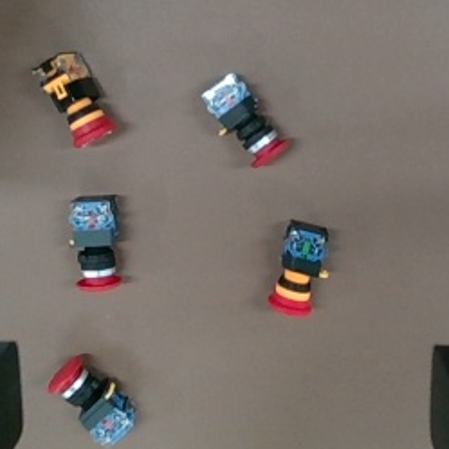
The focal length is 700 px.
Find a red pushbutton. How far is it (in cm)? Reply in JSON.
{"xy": [92, 401], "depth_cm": 60.4}
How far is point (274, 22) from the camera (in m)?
0.59
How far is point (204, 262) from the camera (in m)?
0.61
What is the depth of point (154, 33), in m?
0.59
